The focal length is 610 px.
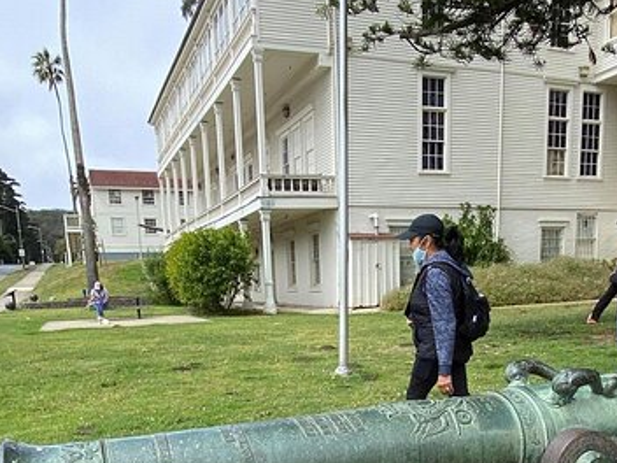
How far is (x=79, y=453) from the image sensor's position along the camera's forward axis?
1.64 metres

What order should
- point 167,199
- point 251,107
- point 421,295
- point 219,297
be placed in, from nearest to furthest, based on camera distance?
point 421,295
point 219,297
point 251,107
point 167,199

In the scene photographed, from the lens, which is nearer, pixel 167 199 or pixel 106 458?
pixel 106 458

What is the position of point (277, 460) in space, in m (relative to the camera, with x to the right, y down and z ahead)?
(-0.08, 0.64, 1.71)

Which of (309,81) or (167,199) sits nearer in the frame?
(309,81)

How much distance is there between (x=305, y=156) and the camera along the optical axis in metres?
19.5

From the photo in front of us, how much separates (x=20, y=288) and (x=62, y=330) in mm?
24102

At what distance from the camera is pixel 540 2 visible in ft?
24.2

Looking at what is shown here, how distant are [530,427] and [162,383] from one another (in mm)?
5667

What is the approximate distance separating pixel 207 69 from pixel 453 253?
20960 millimetres

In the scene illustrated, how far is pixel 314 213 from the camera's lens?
18.1 metres

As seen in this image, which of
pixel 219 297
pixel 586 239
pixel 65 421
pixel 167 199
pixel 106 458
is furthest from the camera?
pixel 167 199

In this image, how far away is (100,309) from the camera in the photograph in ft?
49.1

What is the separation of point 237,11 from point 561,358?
14.5 meters

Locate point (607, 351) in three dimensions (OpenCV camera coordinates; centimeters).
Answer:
(360, 144, 704)

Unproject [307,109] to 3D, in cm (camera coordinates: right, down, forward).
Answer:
(1, -379, 1885)

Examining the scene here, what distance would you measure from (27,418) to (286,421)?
4.71 metres

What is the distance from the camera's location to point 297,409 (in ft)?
17.3

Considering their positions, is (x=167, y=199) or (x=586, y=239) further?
(x=167, y=199)

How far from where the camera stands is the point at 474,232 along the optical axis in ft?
57.0

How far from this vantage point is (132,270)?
30.8 m

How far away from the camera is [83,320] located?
15999mm

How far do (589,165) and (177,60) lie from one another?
62.8ft
